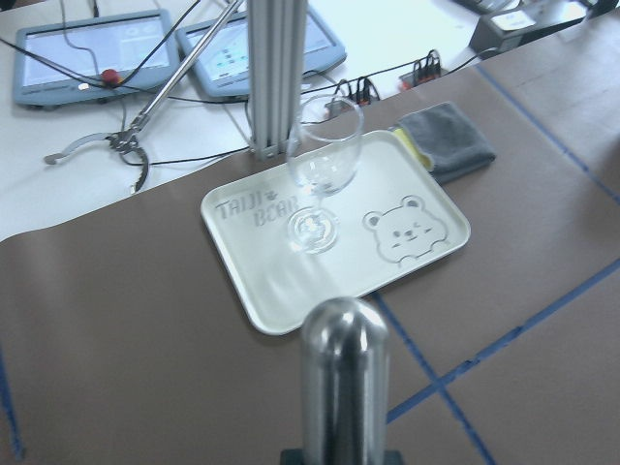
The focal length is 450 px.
- the surface at (191, 208) depth: 59.8 cm
- true distance the steel rod at pixel (345, 377) to the surface at (121, 190): 70.4 cm
- distance from camera to the surface at (480, 35): 95.0 cm
- measured distance the surface at (191, 208) to the surface at (169, 342): 18.2 cm
- the surface at (169, 342) depth value: 50.1 cm
- the surface at (11, 23) to the surface at (480, 35) straight line: 97.9 cm
- closer to viewer the surface at (339, 164) vs the steel rod at pixel (345, 377): the steel rod at pixel (345, 377)
- distance from the surface at (339, 164) to the surface at (377, 408): 34.7 cm
